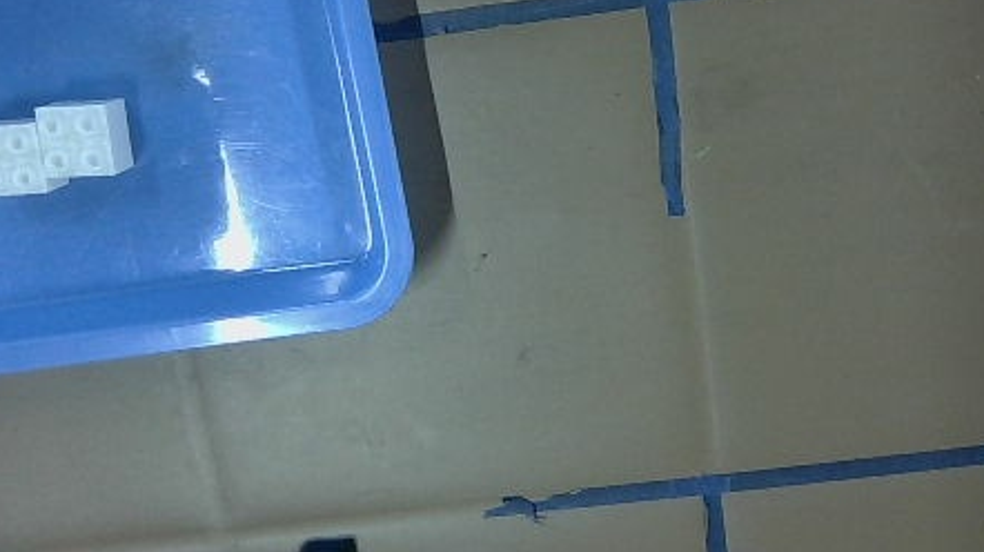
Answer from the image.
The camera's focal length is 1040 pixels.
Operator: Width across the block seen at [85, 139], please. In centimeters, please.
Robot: About 3.7 centimeters, judging by the image.
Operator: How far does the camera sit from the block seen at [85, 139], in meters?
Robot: It's about 0.456 meters away.
